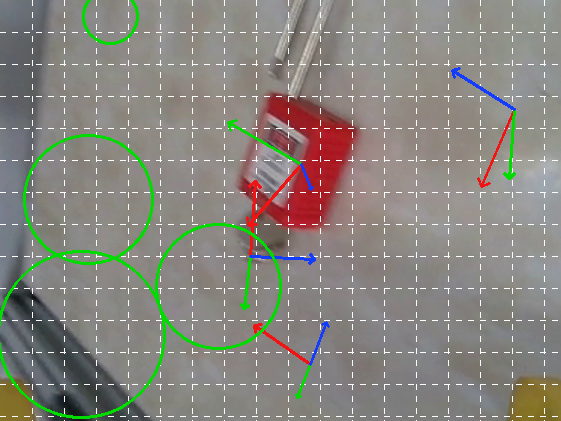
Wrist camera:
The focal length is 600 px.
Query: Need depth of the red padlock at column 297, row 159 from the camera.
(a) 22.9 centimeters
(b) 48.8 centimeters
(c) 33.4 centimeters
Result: a
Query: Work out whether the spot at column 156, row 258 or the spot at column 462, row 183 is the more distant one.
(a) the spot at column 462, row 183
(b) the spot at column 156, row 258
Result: b
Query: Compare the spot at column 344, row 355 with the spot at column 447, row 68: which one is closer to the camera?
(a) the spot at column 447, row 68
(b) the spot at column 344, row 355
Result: a
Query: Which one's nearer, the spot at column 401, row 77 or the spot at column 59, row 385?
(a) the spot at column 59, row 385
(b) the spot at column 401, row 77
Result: b
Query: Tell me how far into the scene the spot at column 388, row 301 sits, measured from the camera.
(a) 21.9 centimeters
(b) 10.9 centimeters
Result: a
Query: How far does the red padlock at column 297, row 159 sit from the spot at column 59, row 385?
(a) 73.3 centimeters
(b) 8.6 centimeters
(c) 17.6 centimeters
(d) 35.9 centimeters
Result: d
